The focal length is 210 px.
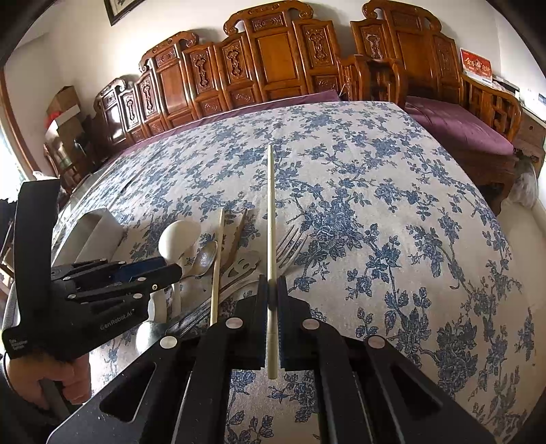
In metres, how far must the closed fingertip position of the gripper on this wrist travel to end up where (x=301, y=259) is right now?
0.068

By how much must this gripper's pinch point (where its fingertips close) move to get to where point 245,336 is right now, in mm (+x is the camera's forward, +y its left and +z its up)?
(-56, 11, -4)

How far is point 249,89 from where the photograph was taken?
3.334 feet

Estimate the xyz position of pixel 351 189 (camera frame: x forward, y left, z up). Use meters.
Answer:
(0.238, -0.096, 0.050)

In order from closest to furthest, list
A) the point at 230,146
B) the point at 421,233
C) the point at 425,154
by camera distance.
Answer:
the point at 421,233 → the point at 425,154 → the point at 230,146

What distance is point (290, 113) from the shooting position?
470 mm

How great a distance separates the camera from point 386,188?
0.738ft

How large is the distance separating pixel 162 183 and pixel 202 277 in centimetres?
26.4

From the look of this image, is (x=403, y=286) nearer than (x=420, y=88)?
Yes

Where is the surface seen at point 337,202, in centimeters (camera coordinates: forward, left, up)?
(23.0, -7.5, 3.2)

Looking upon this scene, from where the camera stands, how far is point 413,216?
190 mm

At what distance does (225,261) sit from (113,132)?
1967mm

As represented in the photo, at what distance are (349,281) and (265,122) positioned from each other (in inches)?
17.07

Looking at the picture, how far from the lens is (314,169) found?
28.1 centimetres

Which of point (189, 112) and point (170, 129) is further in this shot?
point (170, 129)

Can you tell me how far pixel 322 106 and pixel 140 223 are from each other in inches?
19.86

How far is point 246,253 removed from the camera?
0.687 feet

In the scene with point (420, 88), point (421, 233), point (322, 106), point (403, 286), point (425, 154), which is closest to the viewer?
point (403, 286)

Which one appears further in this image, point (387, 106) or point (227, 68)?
point (227, 68)

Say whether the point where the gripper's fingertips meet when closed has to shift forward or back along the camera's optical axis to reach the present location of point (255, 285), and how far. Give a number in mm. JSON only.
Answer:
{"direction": "forward", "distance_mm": 54}

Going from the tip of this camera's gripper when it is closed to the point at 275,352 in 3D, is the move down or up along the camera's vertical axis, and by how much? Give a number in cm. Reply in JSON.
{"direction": "down", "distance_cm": 3.7}

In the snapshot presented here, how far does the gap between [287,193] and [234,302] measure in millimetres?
147

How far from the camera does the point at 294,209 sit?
0.775ft

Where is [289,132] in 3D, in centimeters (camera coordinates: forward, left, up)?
(38.6, -3.5, 19.5)

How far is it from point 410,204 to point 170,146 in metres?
0.611

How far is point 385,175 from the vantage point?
24.2 cm

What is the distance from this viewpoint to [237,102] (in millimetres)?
1077
